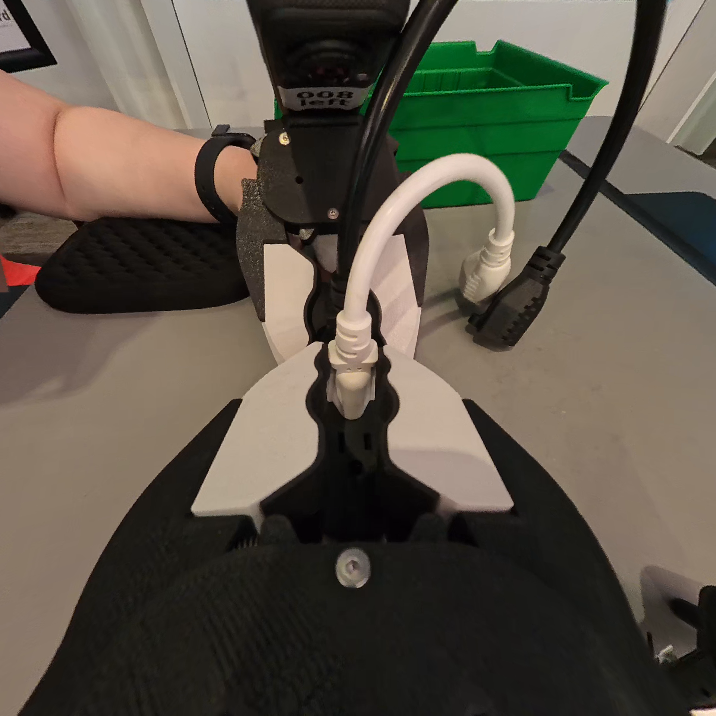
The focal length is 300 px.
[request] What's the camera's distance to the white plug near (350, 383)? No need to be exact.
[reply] 139 mm
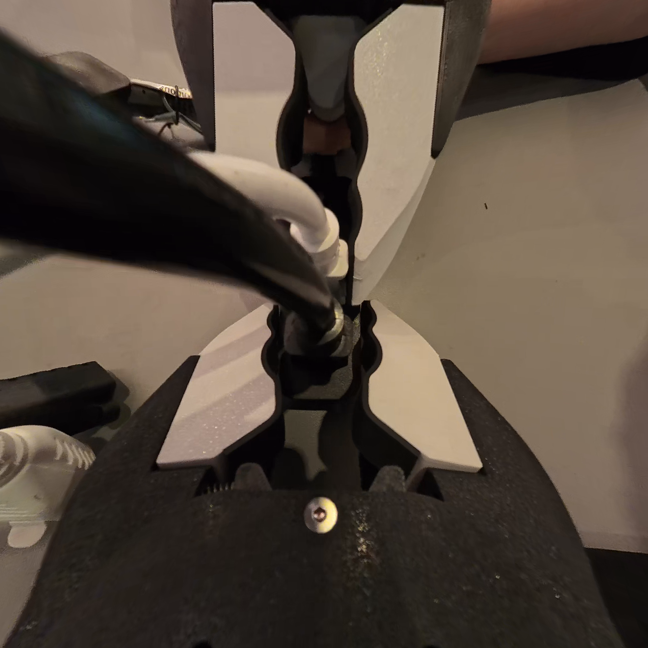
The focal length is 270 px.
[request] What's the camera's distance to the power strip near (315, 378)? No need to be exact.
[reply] 126 mm
